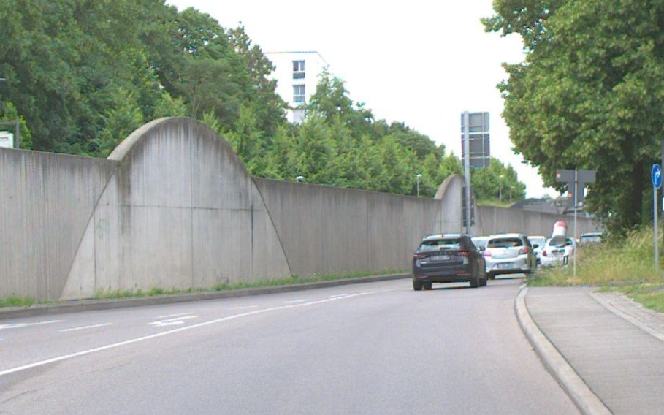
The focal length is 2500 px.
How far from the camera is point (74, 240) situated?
2138 inches

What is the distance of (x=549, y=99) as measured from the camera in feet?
231

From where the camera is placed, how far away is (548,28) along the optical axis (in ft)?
236

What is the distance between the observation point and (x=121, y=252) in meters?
58.2

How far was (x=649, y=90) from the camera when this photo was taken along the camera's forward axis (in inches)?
2658

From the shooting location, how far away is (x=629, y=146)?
223ft

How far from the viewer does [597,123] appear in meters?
68.4

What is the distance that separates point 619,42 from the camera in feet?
227

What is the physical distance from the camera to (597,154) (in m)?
68.4
